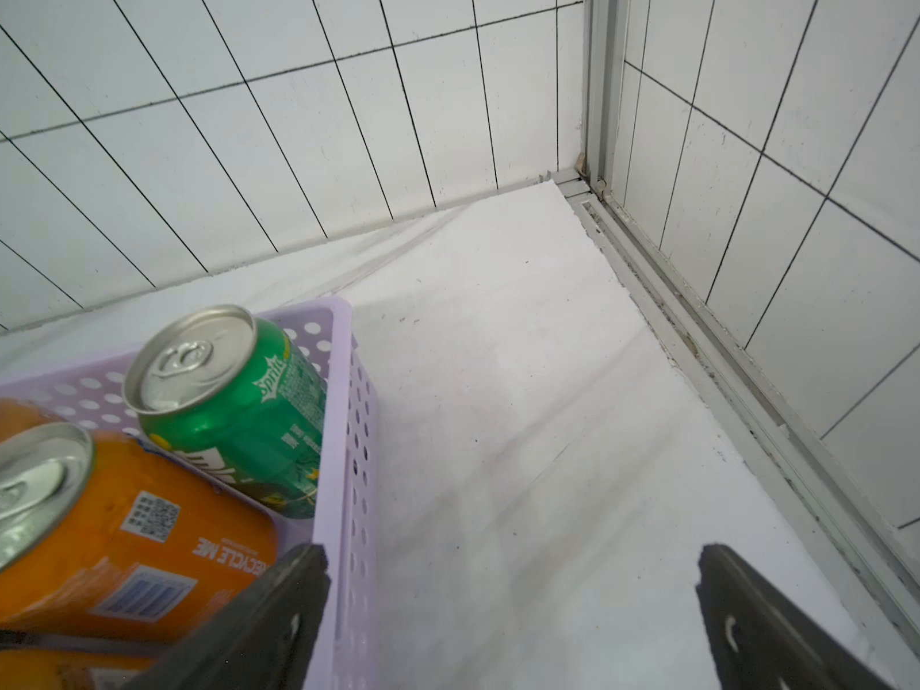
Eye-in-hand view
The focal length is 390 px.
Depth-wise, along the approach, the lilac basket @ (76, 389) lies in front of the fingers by 5.0 inches.
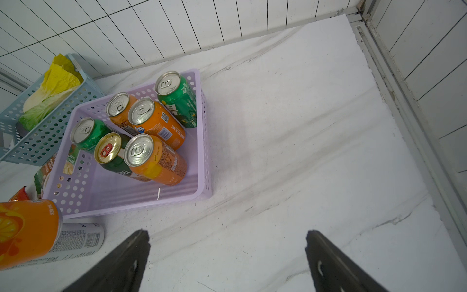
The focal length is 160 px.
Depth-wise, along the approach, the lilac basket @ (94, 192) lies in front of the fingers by 9.6 inches.
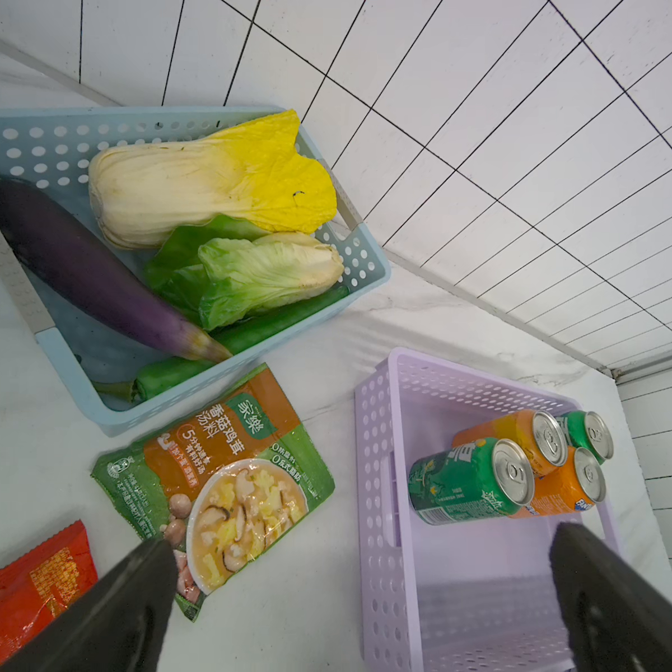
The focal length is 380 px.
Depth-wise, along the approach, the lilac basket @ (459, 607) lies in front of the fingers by 6.6 inches.
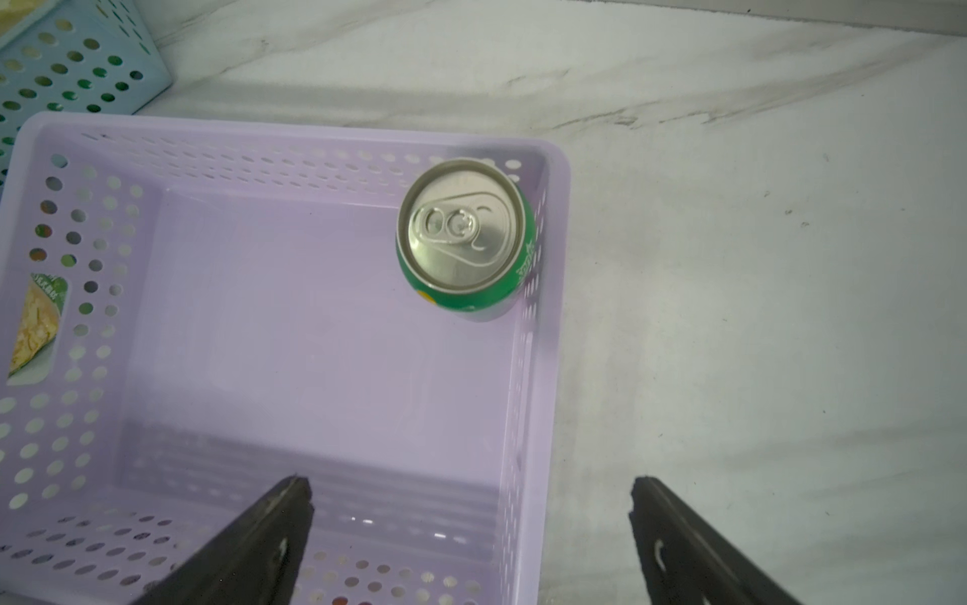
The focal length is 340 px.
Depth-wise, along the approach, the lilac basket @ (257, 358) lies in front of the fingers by 6.1 inches.
